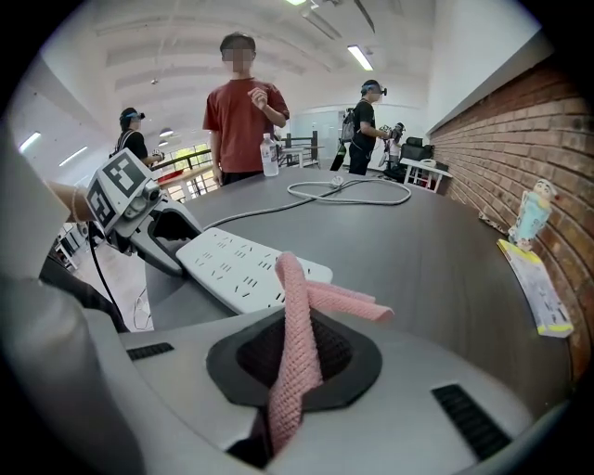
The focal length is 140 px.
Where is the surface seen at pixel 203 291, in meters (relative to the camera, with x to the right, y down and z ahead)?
(-0.127, 0.075, 0.157)

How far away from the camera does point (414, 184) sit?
4.537 ft

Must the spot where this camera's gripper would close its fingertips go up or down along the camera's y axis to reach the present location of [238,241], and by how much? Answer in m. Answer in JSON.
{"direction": "up", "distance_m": 0.044}

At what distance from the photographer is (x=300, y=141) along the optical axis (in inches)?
184.41

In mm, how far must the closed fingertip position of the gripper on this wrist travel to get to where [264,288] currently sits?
36

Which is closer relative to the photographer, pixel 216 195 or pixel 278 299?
pixel 278 299

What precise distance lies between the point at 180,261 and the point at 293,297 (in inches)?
7.52

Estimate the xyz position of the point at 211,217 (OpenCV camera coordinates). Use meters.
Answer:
(-0.235, -0.049, 0.337)

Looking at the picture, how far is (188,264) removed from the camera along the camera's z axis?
0.524ft

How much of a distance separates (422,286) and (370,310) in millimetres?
109

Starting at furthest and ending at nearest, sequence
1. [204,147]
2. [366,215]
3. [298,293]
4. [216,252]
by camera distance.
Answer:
[204,147]
[366,215]
[216,252]
[298,293]

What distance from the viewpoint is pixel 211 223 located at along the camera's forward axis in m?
0.31

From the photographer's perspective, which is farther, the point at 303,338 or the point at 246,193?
the point at 246,193

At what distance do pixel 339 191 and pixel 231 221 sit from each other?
13.00 inches

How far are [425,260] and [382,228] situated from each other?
0.328 ft

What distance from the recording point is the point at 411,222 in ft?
0.88

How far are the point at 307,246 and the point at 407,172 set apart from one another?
1.82 m

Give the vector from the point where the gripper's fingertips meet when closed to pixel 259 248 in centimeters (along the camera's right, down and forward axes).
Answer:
(-4.6, -3.7, 7.4)

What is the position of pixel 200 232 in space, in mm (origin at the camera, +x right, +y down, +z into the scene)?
(-181, -6, 227)

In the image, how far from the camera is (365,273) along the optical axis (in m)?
0.17

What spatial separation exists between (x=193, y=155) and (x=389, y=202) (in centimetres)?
347.6

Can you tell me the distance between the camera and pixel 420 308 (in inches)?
4.74

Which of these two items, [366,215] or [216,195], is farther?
[216,195]

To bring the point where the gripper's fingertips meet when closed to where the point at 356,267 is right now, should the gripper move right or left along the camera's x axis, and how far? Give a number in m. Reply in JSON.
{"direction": "right", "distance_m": 0.087}

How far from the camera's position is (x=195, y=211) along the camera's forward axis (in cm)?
38.0

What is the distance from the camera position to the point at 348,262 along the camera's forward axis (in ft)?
0.63

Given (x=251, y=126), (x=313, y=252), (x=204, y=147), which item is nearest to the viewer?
(x=313, y=252)
